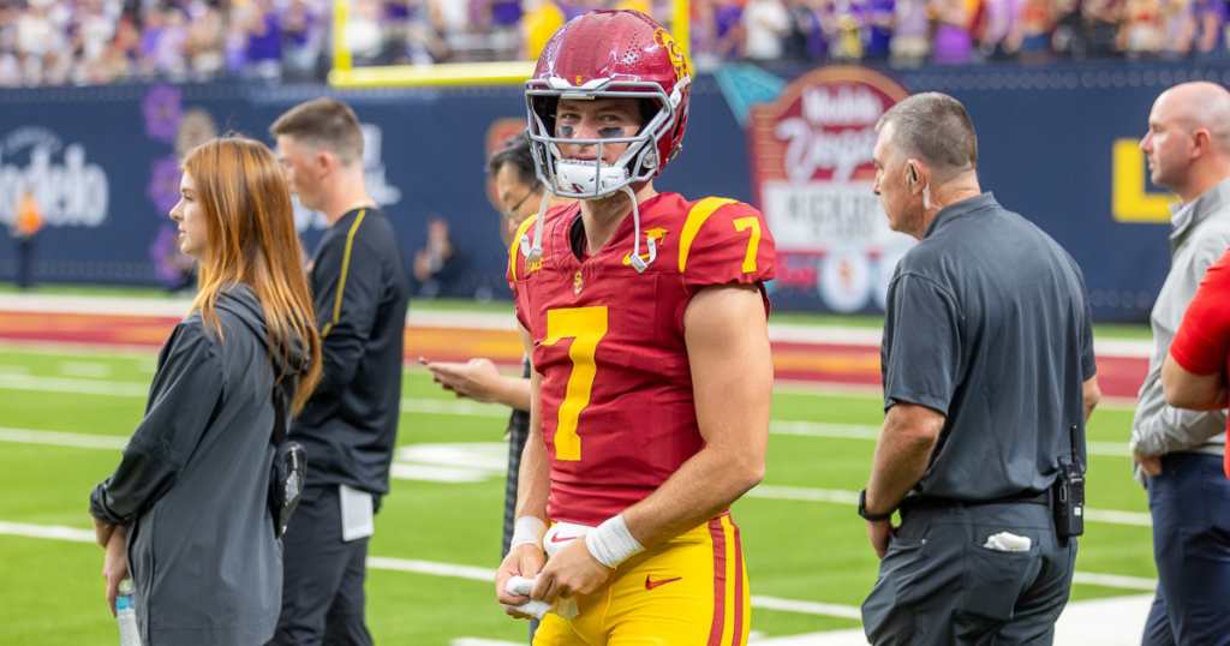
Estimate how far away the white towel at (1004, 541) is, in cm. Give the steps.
Edge pixels: (986, 540), (1032, 544)
Physical size ≈ 11.5 cm
Size in pixels = √((1032 − 986)² + (544 − 540)²) = 46 px
Focal length ≈ 3080 px
Distance = focal length × physical size / size in pixels = 3080 × 11.5 / 46 = 770.0 cm
